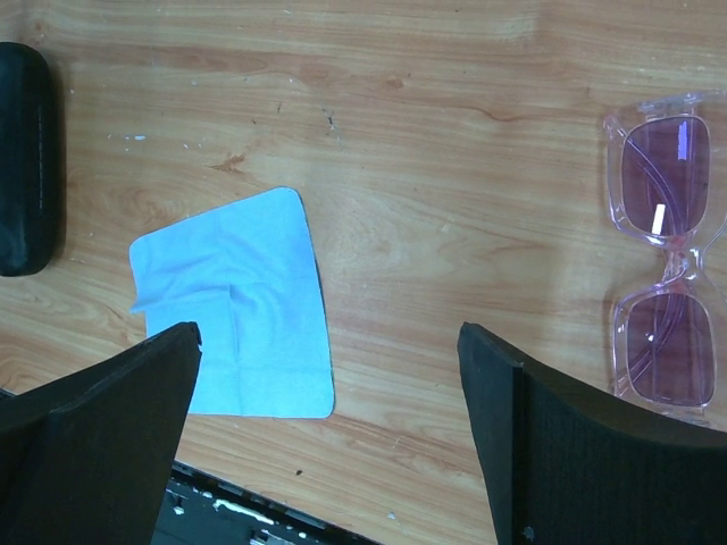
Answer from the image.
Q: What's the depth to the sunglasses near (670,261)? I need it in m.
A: approx. 0.234 m
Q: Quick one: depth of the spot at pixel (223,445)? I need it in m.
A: approx. 0.315 m
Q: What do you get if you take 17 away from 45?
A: Taking 17 away from 45 leaves 28.
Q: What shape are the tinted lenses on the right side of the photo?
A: Squarish with rounded corners
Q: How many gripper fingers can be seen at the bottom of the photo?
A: There are two gripper fingers in view.
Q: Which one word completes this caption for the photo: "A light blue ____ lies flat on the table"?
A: Cloth
